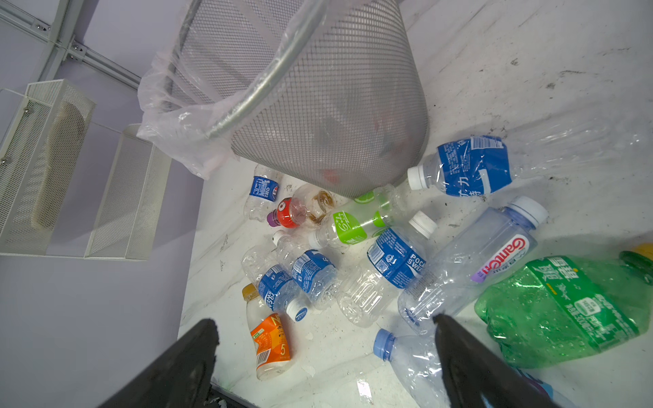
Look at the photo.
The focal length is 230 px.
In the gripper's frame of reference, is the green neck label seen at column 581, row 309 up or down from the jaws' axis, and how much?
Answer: You'd move 8 centimeters down.
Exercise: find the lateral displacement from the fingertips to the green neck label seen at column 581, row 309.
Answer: Around 23 centimeters right.
